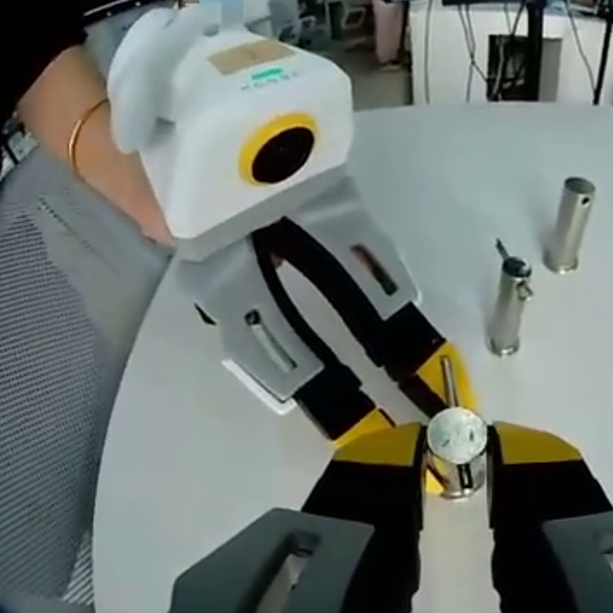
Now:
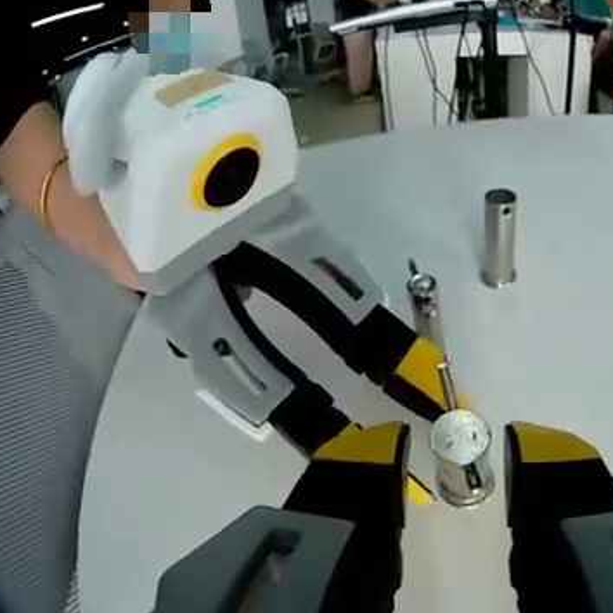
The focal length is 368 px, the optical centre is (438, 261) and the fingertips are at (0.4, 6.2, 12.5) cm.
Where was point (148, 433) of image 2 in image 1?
[170, 405]
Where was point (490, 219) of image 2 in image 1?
[565, 206]
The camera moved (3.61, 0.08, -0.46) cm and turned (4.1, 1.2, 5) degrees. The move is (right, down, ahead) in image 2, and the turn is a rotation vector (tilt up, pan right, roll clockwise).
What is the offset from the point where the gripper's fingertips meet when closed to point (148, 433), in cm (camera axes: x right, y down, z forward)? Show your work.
In image 1: (170, 405)
Lens distortion: too large to triangulate
Depth by eye ≈ 16.2 cm
Right of the camera ≈ -18.9 cm
Down from the camera ≈ 11.2 cm
From the fingertips = (right, down, depth) − fingertips = (-18.9, 11.2, 16.2) − (0.4, 6.2, 12.5) = (-19.3, 5.0, 3.7) cm
Between the fingers? no
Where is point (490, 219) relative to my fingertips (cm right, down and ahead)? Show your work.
In image 1: (565, 206)
Lens distortion: small
With the camera's turn undone = (565, 206) rotated by (-4.1, -1.2, -5) degrees = (551, 223)
Shift in x = 551 − 490 = 61 px
Pixels from centre = 551 − 438 = 113 px
Depth = (focal length × move right − pixels from centre × move ahead) / shift = (368 × 3.61 − 113 × (-0.46)) / 61 = (1328.48 − (-51.98)) / 61 = 1380.46 / 61 = 22.6 cm
Right of the camera = (x − centre x) × depth / focal length = (490 − 438) × 22.6 / 368 = 3.2 cm
Down from the camera = (y − centre y) × depth / focal length = (219 − 261) × 22.6 / 368 = -2.6 cm
From the fingertips = (right, down, depth) − fingertips = (3.2, -2.6, 22.6) − (0.4, 6.2, 12.5) = (2.8, -8.8, 10.1) cm
Between the fingers? no
